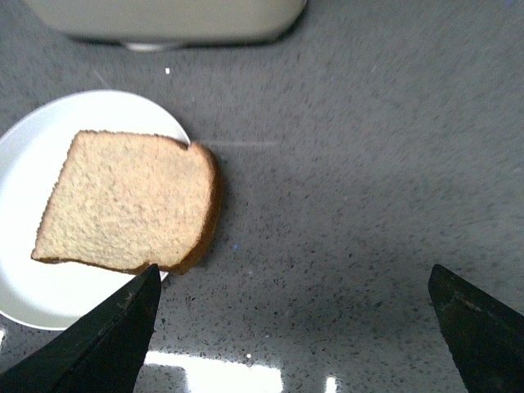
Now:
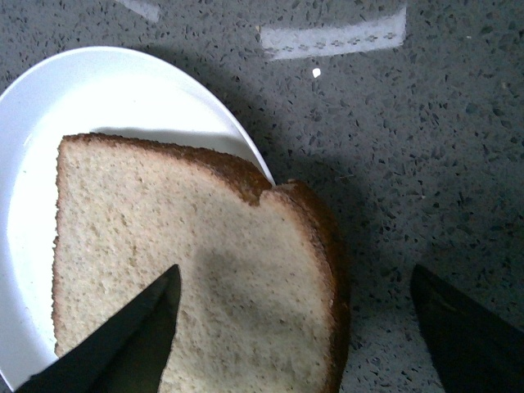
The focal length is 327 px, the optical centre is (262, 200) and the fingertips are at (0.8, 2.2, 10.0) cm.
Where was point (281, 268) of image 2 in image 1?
[193, 173]
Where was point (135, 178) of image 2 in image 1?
[123, 148]
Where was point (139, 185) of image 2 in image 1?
[125, 151]
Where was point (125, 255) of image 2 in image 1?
[107, 185]
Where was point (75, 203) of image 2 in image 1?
[77, 164]
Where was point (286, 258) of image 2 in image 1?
[196, 168]
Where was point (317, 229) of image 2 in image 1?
[210, 155]
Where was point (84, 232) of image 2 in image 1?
[79, 178]
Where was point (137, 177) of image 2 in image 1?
[125, 147]
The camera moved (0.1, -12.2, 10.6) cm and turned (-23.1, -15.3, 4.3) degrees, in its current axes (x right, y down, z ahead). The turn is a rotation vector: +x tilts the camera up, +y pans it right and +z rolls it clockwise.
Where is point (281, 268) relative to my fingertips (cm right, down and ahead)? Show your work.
In image 1: (193, 173)
Lens distortion: small
Without the rotation = (193, 173) rotated by (23.1, 15.3, -4.3) degrees = (272, 32)
Parallax in y = 32 - 268 = -236 px
Pixels from centre = 32 - 200 = -168 px
Depth = (focal length · move down - pixels from centre · move ahead) / parallax = (327 · (-12.2) - (-168) · 10.6) / (-236) = (-3989.4 - (-1780.8)) / (-236) = -2208.6 / (-236) = 9.4 cm
Right of the camera = (x - centre x) · depth / focal length = (281 - 262) · 9.4 / 327 = 0.5 cm
Down from the camera = (y - centre y) · depth / focal length = (268 - 200) · 9.4 / 327 = 2.0 cm
Offset = (right, down, depth) - fingertips = (0.5, 2.0, 9.4) - (0.8, 2.2, 10.0) = (-0.3, -0.2, -0.6) cm
Between the fingers? yes
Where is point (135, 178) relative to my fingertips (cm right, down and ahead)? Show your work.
In image 1: (123, 148)
Lens distortion: small
Without the rotation = (123, 148) rotated by (23.1, 15.3, -4.3) degrees = (197, 14)
Parallax in y = 14 - 178 = -164 px
Pixels from centre = 14 - 200 = -186 px
Depth = (focal length · move down - pixels from centre · move ahead) / parallax = (327 · (-12.2) - (-186) · 10.6) / (-164) = (-3989.4 - (-1971.6)) / (-164) = -2017.8 / (-164) = 12.3 cm
Right of the camera = (x - centre x) · depth / focal length = (135 - 262) · 12.3 / 327 = -4.8 cm
Down from the camera = (y - centre y) · depth / focal length = (178 - 200) · 12.3 / 327 = -0.8 cm
Offset = (right, down, depth) - fingertips = (-4.8, -0.8, 12.3) - (0.8, 2.2, 10.0) = (-5.6, -3.0, 2.3) cm
Between the fingers? no
